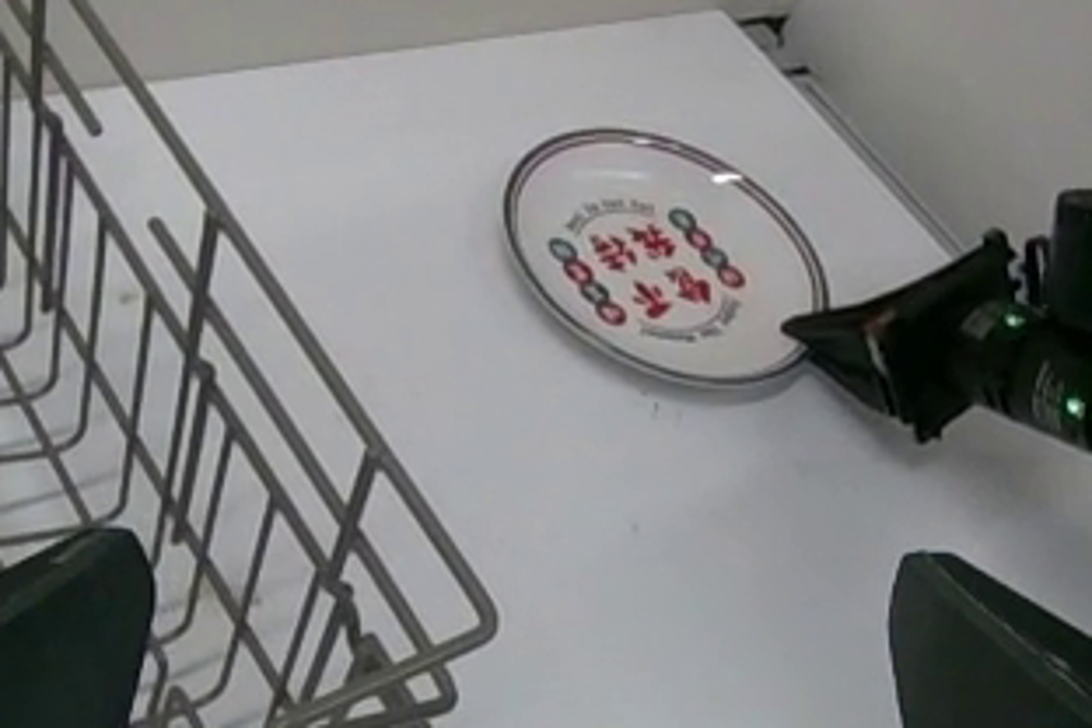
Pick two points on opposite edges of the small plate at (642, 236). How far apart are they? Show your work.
Actual size ≈ 17.6 cm
Edge pixels: (517, 172), (778, 322)
Size in the image = √((778 - 517)² + (322 - 172)²) = 301 px
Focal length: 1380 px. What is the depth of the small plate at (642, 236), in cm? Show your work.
Distance from the camera = focal length × actual size / size in the image = 1380 × 17.6 / 301 = 80.7 cm
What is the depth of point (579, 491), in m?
0.68
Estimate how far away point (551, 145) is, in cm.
82.5
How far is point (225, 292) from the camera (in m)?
0.67
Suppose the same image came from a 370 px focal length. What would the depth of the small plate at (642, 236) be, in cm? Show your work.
Distance from the camera = focal length × actual size / size in the image = 370 × 17.6 / 301 = 21.6 cm
